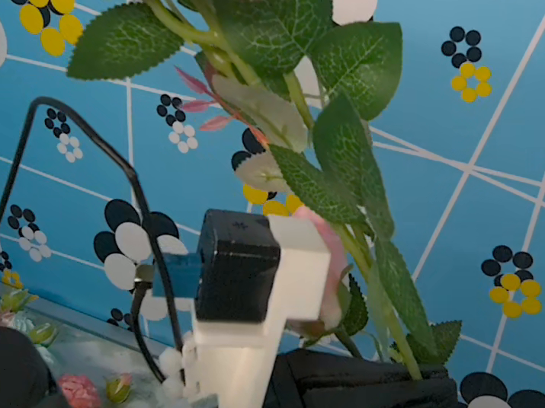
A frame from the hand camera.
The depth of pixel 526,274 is 55 cm.
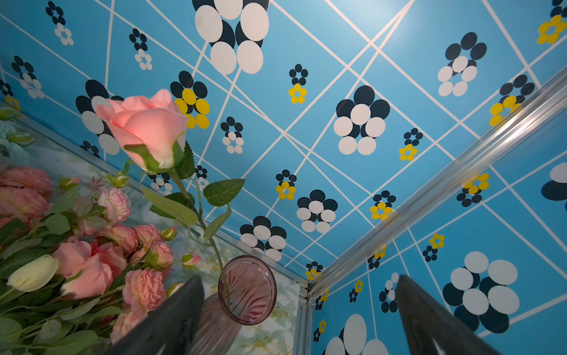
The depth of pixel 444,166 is 44 cm.
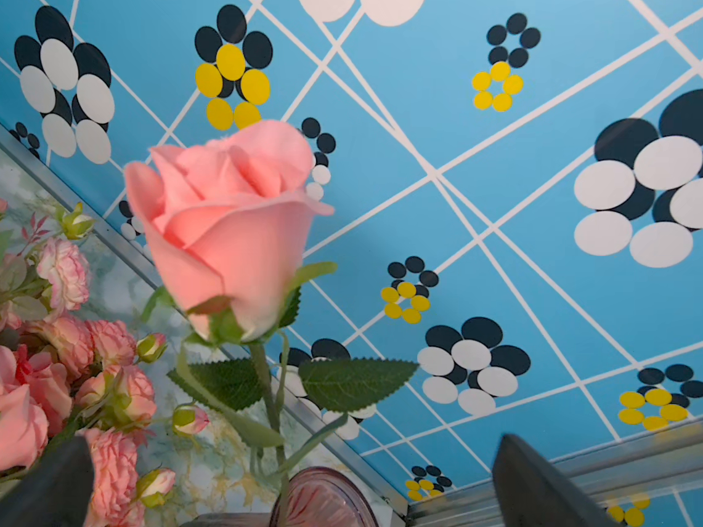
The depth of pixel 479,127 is 38 cm.
